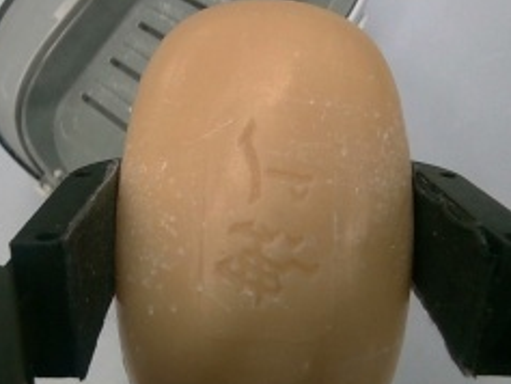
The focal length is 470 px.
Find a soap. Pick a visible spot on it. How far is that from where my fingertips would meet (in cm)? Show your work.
Where the fingertips would meet: pixel (251, 184), depth ≈ 10.8 cm
Soap: pixel (264, 206), depth ≈ 7.5 cm
Ahead = object depth - fingertip depth = 7.5 - 10.8 = -3.3 cm
Right of the fingertips ≈ 0.1 cm
Down from the fingertips ≈ 0.5 cm
Total distance = sqrt(ahead^2 + right^2 + down^2) = sqrt((-3.3)^2 + 0.1^2 + 0.5^2) = 3.3 cm
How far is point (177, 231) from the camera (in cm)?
7.8
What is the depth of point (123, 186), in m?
0.087
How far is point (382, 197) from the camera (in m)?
0.082
